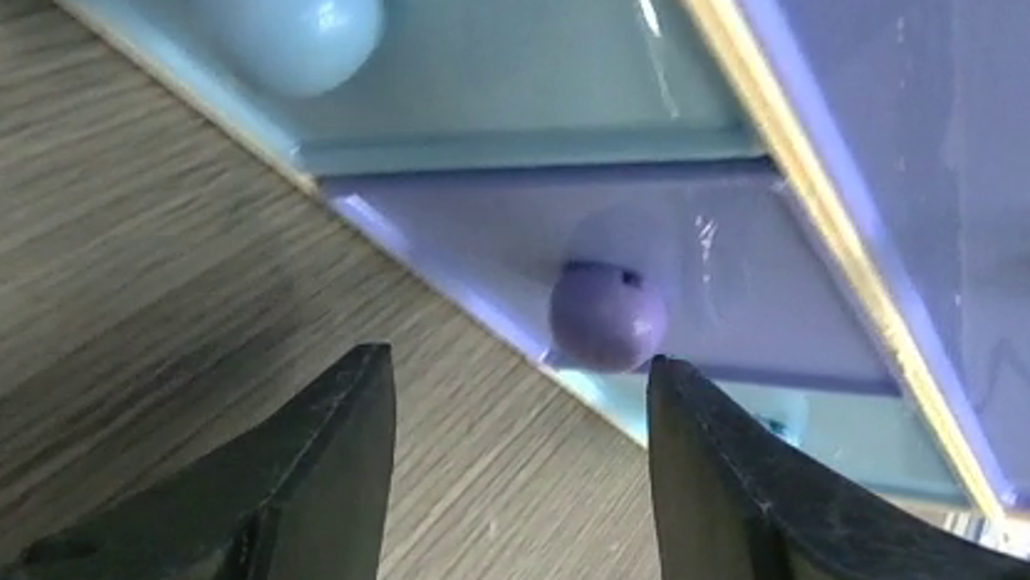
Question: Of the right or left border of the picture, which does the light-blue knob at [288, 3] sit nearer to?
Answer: left

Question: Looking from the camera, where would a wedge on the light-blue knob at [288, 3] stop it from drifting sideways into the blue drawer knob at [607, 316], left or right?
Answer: right

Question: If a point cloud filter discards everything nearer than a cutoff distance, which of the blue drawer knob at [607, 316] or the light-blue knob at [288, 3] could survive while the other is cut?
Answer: the blue drawer knob

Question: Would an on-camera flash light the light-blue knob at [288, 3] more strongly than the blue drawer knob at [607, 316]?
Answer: yes

